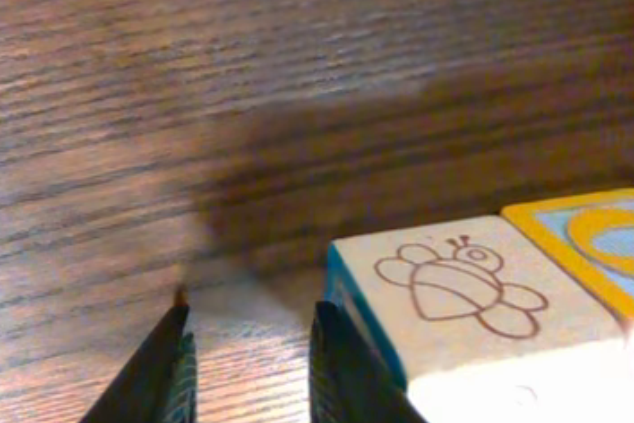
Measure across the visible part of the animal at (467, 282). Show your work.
True size ≈ 2.4 cm
Edges: (377, 263), (547, 300)
Size in the image = √((547 - 377)² + (300 - 263)²) = 174 px
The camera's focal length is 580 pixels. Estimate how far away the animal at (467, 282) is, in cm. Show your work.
Distance from the camera = focal length × true size / size in the image = 580 × 2.4 / 174 = 8.0 cm
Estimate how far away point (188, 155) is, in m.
0.086
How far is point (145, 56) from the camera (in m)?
0.079
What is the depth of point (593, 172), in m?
0.104
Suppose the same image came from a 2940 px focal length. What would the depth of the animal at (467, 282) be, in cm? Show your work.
Distance from the camera = focal length × true size / size in the image = 2940 × 2.4 / 174 = 40.6 cm
